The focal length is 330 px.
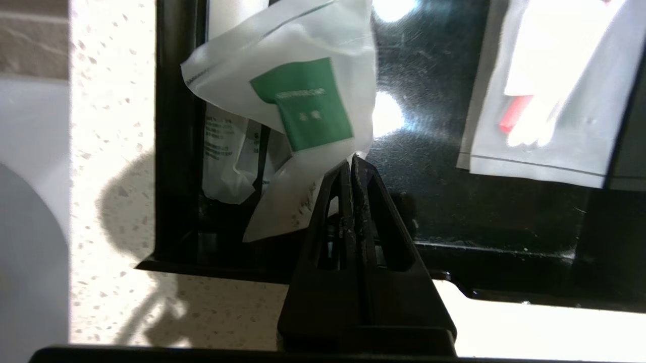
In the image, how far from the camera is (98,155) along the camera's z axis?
0.16 metres

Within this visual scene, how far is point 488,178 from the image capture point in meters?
0.16

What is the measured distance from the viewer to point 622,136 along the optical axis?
0.15m

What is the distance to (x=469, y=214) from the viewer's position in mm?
167

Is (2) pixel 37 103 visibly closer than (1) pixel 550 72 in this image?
No

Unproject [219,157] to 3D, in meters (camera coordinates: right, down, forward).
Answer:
(-0.052, -0.014, 0.163)

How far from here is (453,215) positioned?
0.548ft

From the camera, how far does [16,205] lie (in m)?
0.41

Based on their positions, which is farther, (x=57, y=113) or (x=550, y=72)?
(x=57, y=113)

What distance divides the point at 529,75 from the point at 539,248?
0.290 ft

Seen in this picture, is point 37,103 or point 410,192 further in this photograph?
point 37,103

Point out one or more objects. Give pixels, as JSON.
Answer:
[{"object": "green label", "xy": [298, 100]}]

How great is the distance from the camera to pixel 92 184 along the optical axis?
165 millimetres

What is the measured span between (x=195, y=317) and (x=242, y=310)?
27 mm

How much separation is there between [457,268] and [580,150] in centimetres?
7.8

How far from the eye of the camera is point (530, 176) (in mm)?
154

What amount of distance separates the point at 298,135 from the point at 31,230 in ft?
1.53

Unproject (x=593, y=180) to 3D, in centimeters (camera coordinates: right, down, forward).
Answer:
(12.8, -0.2, 15.4)
